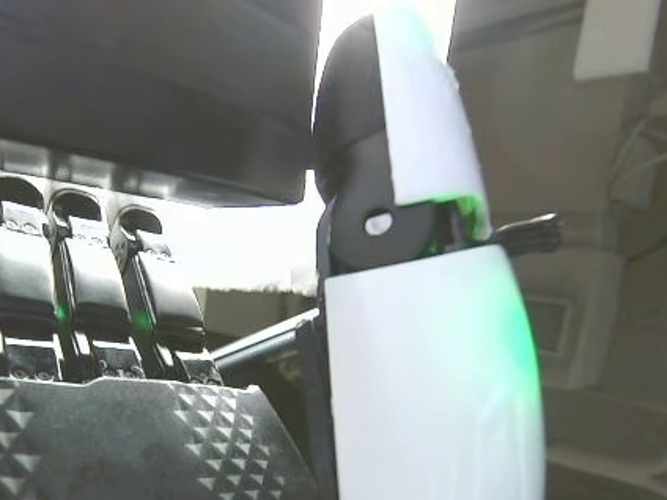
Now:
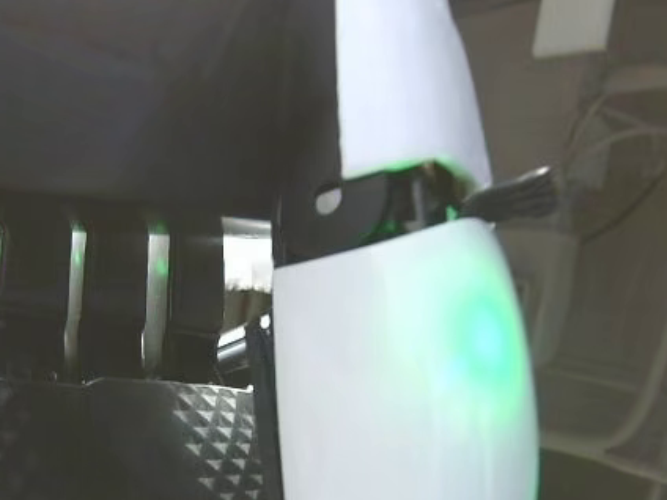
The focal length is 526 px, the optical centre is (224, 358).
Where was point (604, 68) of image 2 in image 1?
[649, 89]
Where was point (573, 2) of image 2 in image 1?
[615, 26]
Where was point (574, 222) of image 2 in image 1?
[619, 242]
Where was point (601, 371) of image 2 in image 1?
[648, 394]
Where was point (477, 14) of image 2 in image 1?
[519, 39]
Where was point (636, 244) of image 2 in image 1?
out of view
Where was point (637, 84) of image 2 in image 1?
out of view
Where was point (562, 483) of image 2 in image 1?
out of view
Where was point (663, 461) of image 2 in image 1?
out of view
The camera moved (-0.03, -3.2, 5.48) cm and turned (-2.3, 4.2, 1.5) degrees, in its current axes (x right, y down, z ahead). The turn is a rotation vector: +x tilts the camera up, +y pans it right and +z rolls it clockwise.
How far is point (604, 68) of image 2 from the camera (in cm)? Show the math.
In image 1: (649, 89)
Lens distortion: too large to triangulate
Depth by eye ≈ 167.0 cm
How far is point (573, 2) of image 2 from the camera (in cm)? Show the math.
In image 1: (615, 26)
Lens distortion: too large to triangulate
Depth by eye ≈ 153.3 cm
